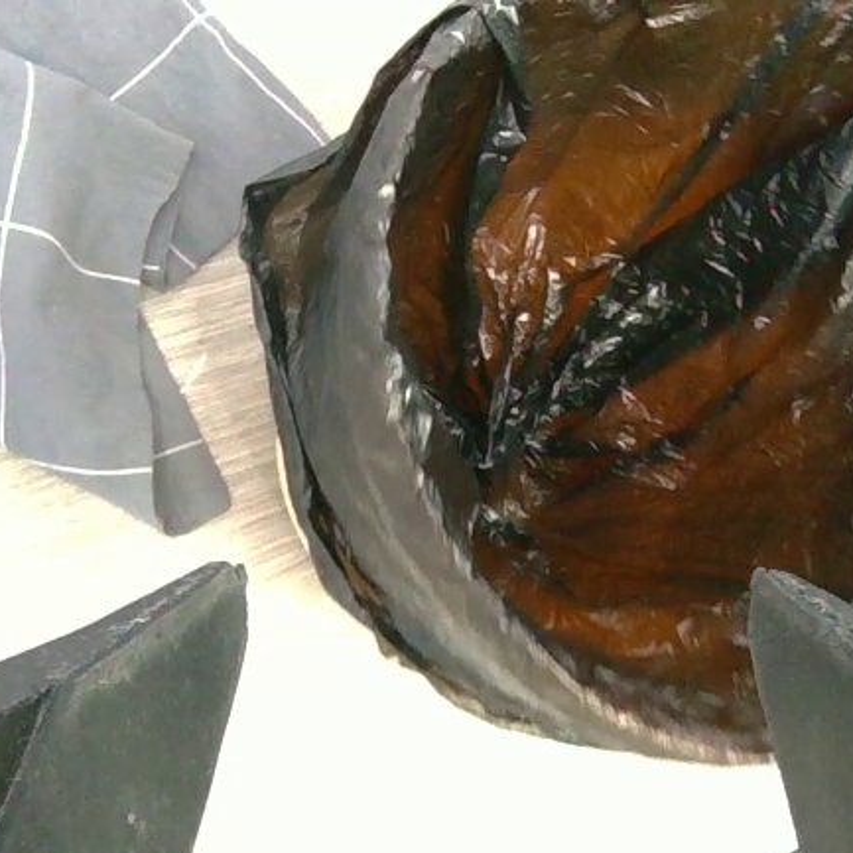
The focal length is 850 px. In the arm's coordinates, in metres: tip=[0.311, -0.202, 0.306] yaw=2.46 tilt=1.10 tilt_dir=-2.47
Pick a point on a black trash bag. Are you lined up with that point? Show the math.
Black trash bag: at (664, 333)
Spot straight below the gripper: (263, 614)
Offset right in the picture ≈ 0.152 m
Offset up in the picture ≈ 0.125 m
Picture right, in the arm's axes = (cos(yaw), sin(yaw)) = (cos(2.46), sin(2.46)) = (-0.777, 0.630)
Picture up, in the arm's axes = (-sin(yaw), cos(yaw)) = (-0.630, -0.777)
Move = offset right · picture right + offset up · picture up = 0.152 · (-0.777, 0.630) + 0.125 · (-0.630, -0.777) = (-0.197, -0.001) m
Goal = tip + move = (0.311, -0.202) + (-0.197, -0.001) = (0.114, -0.203) m
Length of the move = √((-0.197)² + (-0.001)²) = 0.197 m
Lined up (within 0.02 m)? 0.197 ≥ 0.02, so no
